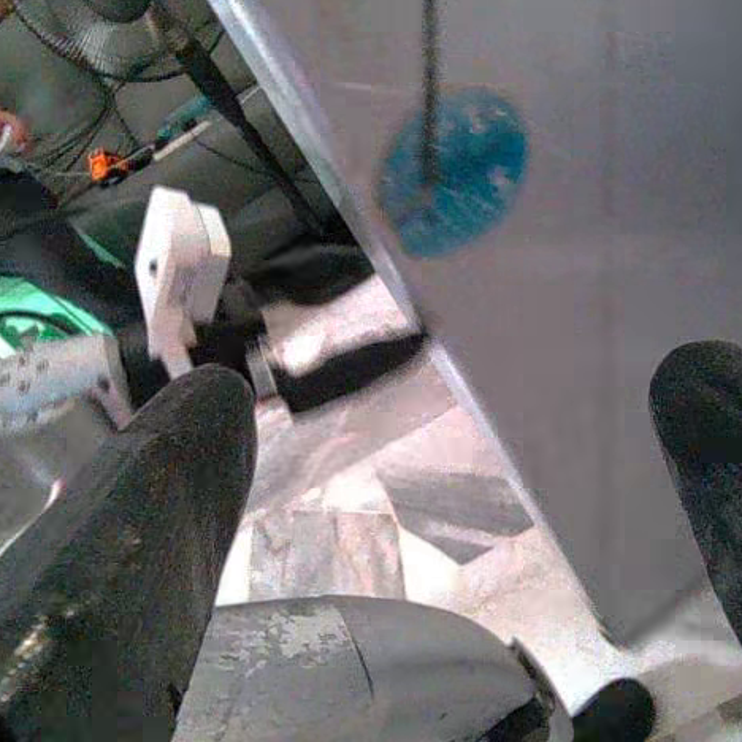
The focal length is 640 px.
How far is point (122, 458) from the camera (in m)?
0.07
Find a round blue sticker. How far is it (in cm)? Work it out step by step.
Position in the image: (479, 130)
Opposite edges: (390, 219), (521, 122)
Size in the image = sqrt((521 - 390)^2 + (219 - 122)^2) = 163 px
True size ≈ 7.7 cm
Distance from the camera = focal length * true size / size in the image = 640 * 7.7 / 163 = 30.2 cm
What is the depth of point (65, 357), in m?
0.27
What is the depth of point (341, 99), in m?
0.25
